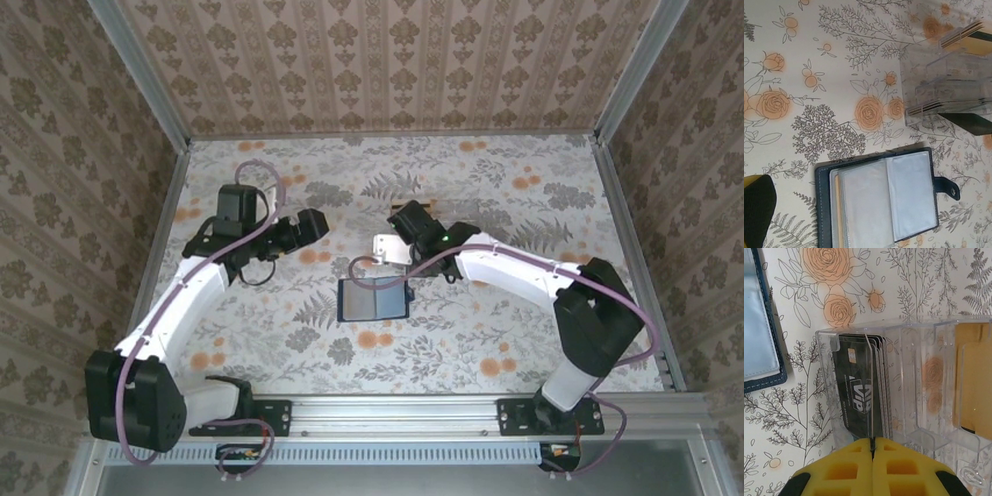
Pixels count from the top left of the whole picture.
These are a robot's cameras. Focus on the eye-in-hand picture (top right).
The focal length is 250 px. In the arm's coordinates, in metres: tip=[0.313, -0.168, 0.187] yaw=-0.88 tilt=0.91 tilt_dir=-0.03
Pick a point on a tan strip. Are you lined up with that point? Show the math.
Tan strip: at (839, 210)
Where the gripper would land if it went straight down: (772, 160)
Offset right in the picture ≈ 0.064 m
Offset up in the picture ≈ -0.053 m
Picture right, in the arm's axes = (cos(yaw), sin(yaw)) = (cos(-0.88), sin(-0.88)) = (0.637, -0.771)
Picture up, in the arm's axes = (-sin(yaw), cos(yaw)) = (0.771, 0.637)
Move = offset right × picture right + offset up × picture up = 0.064 × (0.637, -0.771) + (-0.053) × (0.771, 0.637) = (0.000, -0.083) m
Target = tip + move = (0.313, -0.168) + (0.000, -0.083) = (0.313, -0.251) m
Distance to move = √(0.000² + (-0.083)²) = 0.083 m
Lined up (within 0.02 m)? 0.083 ≥ 0.02, so no
